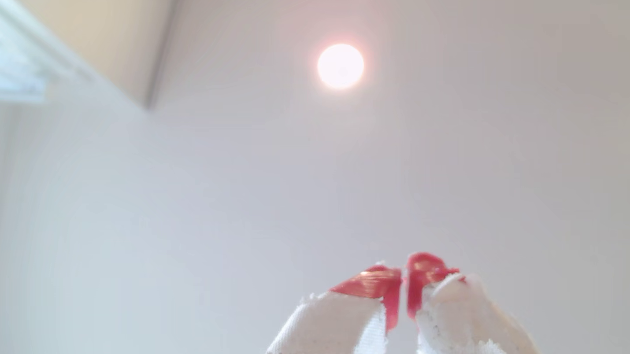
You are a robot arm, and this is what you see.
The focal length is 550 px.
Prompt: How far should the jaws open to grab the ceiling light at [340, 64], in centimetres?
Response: 6.5 centimetres

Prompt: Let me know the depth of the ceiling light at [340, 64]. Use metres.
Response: 0.768 metres

